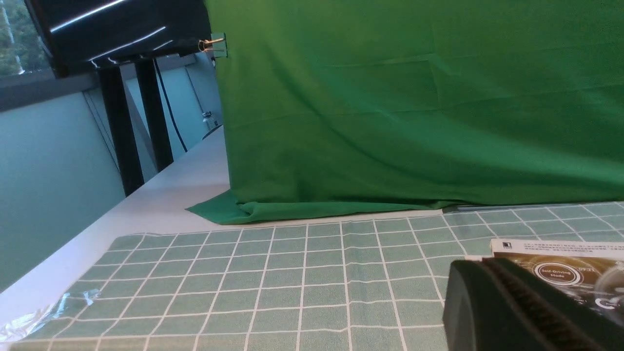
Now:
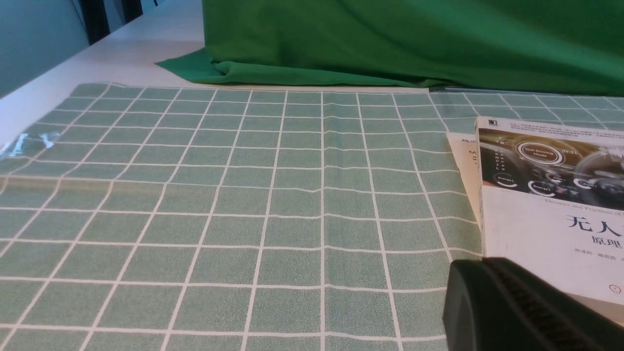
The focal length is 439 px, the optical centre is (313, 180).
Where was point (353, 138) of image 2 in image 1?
[375, 269]
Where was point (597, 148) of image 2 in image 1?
[614, 263]
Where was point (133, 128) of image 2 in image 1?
[166, 278]
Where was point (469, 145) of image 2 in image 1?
hidden
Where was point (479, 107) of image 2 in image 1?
[493, 225]
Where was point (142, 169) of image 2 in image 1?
[175, 321]
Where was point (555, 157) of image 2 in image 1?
[572, 276]
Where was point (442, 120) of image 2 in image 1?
[459, 242]
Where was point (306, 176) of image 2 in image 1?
[332, 314]
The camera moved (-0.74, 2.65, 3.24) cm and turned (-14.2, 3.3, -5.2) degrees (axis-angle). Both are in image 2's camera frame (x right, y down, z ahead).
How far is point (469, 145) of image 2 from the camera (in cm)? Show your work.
Same point in image 1: hidden, so can't triangulate
Estimated depth ≈ 49.2 cm
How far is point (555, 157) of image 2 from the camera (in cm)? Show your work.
Same point in image 1: (572, 276)
Lens distortion: small
Without the rotation = (572, 276) rotated by (14.2, -3.3, 5.2) degrees = (528, 185)
Shift in y = 185 - 157 = 28 px
Pixels from centre = 185 - 180 = 5 px
Depth = (focal length * move down - pixels from centre * move ahead) / shift = (439 * 2.65 - 5 * 3.24) / 28 = (1163.35 - 16.2) / 28 = 1147.15 / 28 = 41.0 cm
